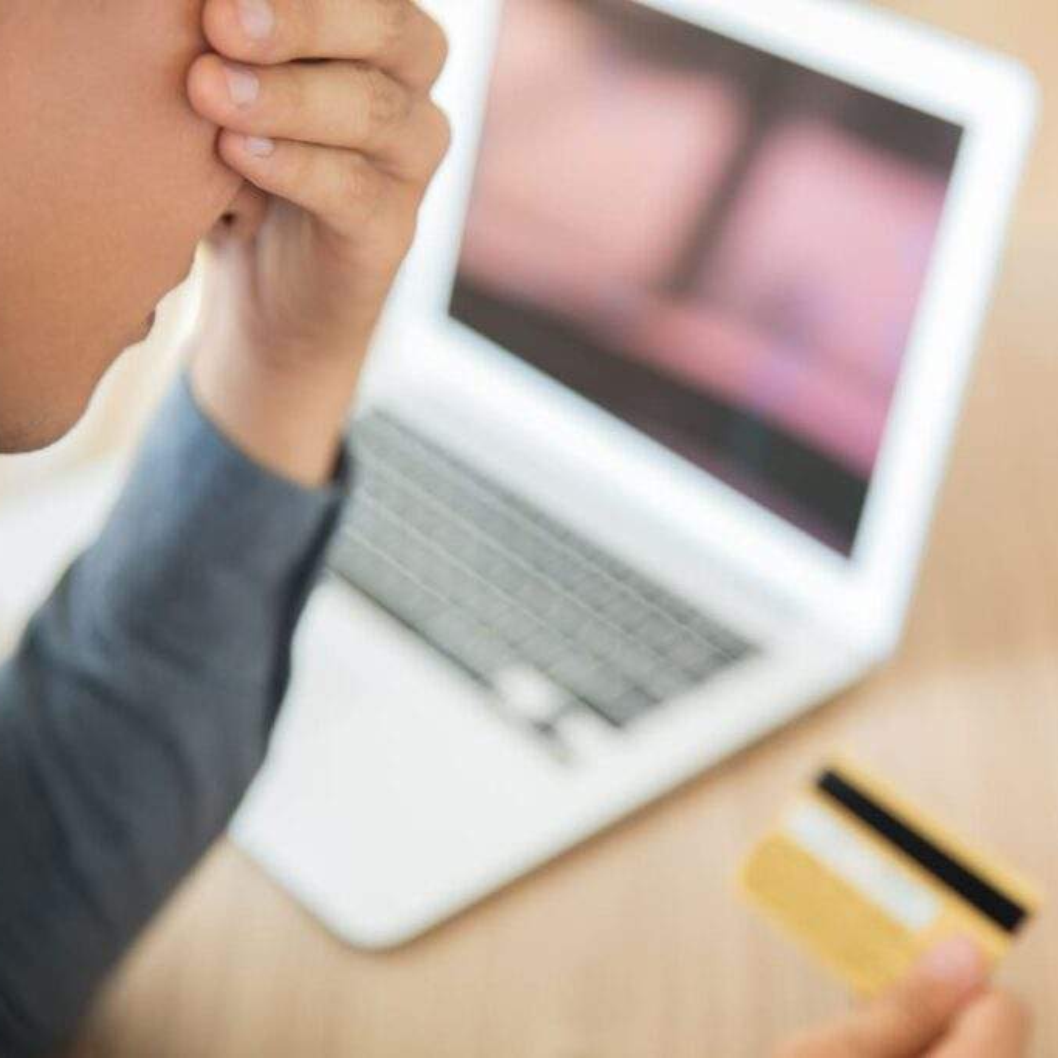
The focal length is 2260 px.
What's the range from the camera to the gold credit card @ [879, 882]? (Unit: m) The gold credit card @ [879, 882] sits about 0.751 m away.
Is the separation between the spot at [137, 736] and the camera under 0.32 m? No
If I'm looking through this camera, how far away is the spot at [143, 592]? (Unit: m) Estimated at 0.757 m.
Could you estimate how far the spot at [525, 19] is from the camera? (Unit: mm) Its depth is about 926 mm.
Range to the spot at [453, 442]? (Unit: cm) 95.7 cm, roughly.
